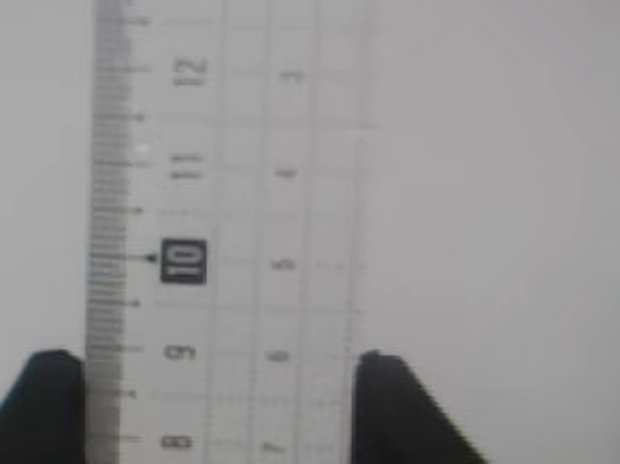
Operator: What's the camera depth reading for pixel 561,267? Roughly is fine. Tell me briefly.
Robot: Its depth is about 0.44 m.
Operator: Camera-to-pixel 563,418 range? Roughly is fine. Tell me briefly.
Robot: Roughly 0.36 m.
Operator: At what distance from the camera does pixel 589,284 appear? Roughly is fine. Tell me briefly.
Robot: Roughly 0.43 m from the viewpoint.
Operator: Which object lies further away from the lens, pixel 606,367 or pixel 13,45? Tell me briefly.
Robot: That's pixel 13,45.
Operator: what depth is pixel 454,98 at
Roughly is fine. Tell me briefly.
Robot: Around 0.54 m.
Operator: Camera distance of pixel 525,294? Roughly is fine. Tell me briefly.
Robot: I'd estimate 0.42 m.
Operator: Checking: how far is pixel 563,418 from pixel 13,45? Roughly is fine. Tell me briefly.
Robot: They're about 0.31 m apart.
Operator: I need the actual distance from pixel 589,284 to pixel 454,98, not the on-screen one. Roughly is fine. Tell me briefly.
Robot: Roughly 0.15 m in a straight line.
